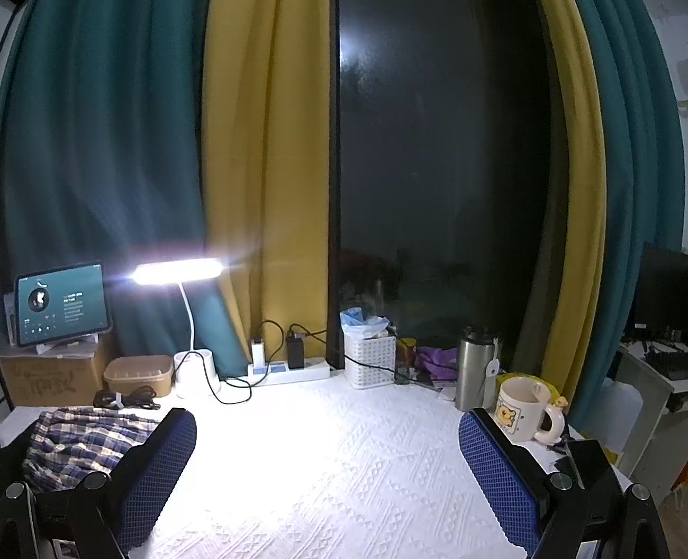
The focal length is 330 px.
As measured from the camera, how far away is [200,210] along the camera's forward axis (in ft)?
1.822

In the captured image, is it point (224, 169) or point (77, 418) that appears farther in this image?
point (224, 169)

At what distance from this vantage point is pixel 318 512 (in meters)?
0.354

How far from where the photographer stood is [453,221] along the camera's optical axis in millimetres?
817

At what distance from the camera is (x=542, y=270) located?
31.29 inches

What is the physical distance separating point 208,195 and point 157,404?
43.4cm

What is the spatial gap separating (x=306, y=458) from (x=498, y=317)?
679 mm

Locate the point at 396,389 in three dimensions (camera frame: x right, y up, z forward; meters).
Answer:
(0.116, -0.237, 0.685)

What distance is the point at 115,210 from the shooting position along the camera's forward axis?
1.840ft

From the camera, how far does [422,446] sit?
0.493 metres

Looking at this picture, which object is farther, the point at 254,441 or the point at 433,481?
the point at 254,441

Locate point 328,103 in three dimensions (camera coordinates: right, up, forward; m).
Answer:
(-0.026, 0.341, 0.570)

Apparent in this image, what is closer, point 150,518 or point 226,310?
point 150,518

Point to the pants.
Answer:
[82, 442]

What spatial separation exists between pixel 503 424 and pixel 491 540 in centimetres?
23.9

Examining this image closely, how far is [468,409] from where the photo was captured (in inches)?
22.74

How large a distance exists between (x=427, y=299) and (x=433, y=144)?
404mm

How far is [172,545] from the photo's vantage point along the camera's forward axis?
10.24 inches
